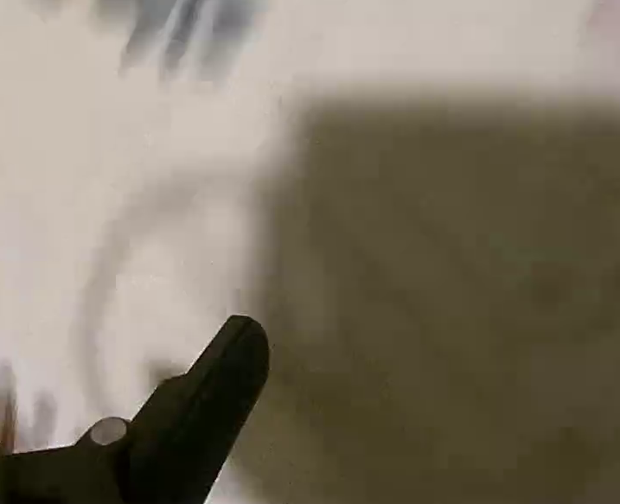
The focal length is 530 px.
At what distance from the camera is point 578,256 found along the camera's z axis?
130 millimetres

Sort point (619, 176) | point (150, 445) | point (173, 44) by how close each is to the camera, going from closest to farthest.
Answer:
point (150, 445) < point (619, 176) < point (173, 44)

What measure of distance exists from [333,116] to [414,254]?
0.044 m

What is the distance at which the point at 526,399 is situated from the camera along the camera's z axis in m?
0.130

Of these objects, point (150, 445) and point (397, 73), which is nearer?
point (150, 445)

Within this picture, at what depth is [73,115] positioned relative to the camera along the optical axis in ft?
0.547

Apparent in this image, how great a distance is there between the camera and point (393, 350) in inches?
5.44

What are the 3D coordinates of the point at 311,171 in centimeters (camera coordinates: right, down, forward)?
(0.0, -2.2, 14.5)

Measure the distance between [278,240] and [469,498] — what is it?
88mm

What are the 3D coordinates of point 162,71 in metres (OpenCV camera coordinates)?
(-0.050, -0.055, 0.161)

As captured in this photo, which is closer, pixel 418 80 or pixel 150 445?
pixel 150 445

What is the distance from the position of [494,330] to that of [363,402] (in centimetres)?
4.0

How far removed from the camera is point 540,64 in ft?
0.450

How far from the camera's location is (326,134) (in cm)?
14.5

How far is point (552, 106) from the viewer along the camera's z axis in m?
0.135

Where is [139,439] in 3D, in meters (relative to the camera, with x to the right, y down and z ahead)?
(-0.029, 0.030, 0.079)

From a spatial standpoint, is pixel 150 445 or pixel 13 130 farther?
pixel 13 130

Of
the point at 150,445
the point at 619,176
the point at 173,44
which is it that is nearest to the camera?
the point at 150,445

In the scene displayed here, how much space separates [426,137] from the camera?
141 millimetres

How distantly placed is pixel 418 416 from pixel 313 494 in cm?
3.8

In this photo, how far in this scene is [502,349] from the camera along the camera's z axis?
0.435ft
